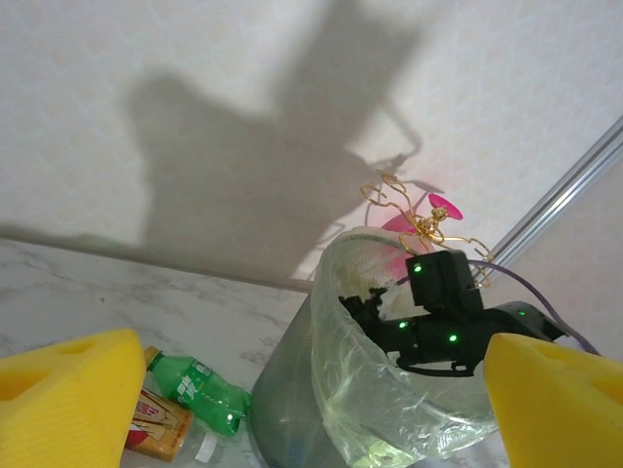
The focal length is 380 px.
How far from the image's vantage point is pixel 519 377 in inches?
3.14

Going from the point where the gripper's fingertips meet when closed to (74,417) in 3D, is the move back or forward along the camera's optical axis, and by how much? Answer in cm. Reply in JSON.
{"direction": "back", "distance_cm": 2.5}

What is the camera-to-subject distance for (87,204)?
595 millimetres

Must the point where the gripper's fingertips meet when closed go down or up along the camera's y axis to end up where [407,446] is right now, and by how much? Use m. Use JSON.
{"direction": "down", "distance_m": 0.165}

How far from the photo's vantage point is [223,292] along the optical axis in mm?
710

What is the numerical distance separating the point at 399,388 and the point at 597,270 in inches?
25.65

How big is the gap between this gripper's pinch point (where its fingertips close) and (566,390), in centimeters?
5.3

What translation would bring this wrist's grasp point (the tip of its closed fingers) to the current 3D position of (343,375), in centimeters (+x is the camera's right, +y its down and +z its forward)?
(3.0, 10.3, 25.7)

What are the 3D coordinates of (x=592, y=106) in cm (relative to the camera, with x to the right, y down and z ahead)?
(52.0, -23.1, 69.5)

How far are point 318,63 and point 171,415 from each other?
19.36 inches

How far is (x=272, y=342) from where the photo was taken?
674 mm

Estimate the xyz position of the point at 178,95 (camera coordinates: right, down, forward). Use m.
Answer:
(-0.180, -0.187, 0.517)

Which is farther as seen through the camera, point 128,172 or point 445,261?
point 128,172

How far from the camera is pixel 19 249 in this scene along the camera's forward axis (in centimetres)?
57.6

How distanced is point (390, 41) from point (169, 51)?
0.979 ft

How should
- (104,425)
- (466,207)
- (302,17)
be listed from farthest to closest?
1. (466,207)
2. (302,17)
3. (104,425)

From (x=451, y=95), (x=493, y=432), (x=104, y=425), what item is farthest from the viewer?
(x=451, y=95)

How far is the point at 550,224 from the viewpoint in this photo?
0.849 metres

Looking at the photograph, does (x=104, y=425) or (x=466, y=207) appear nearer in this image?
(x=104, y=425)

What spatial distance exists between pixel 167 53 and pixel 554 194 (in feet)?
2.641

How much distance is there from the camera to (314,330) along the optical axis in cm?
39.7

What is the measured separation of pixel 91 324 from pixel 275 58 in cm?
45.6

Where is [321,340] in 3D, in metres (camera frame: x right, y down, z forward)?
(0.012, 0.108, 0.381)

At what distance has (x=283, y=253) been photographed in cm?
76.5

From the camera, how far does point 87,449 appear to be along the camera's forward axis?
0.245 feet

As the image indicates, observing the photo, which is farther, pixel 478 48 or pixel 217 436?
pixel 478 48

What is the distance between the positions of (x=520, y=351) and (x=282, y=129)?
544mm
